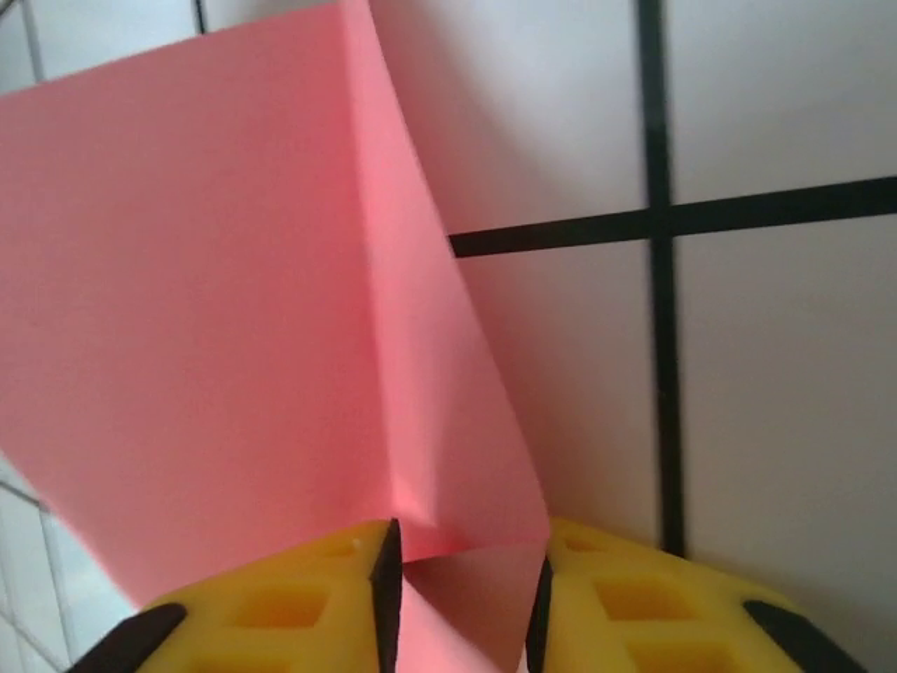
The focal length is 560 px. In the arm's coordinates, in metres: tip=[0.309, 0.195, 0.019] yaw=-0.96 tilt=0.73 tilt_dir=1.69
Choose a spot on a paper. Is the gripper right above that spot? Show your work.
Paper: at (247, 368)
Spot straight below the gripper: (460, 546)
Offset right in the image ≈ -0.042 m
Offset up in the image ≈ 0.028 m
Image right, in the arm's axes = (cos(yaw), sin(yaw)) = (cos(-0.96), sin(-0.96)) = (0.574, -0.819)
Image up, in the arm's axes = (-sin(yaw), cos(yaw)) = (0.819, 0.574)
Move = offset right × image right + offset up × image up = -0.042 × (0.574, -0.819) + 0.028 × (0.819, 0.574) = (-0.001, 0.050) m
New position = tip + move = (0.309, 0.195) + (-0.001, 0.050) = (0.308, 0.245) m
Length of the move = √((-0.001)² + 0.050²) = 0.050 m
Lined up (within 0.02 m)? 0.050 ≥ 0.02, so no
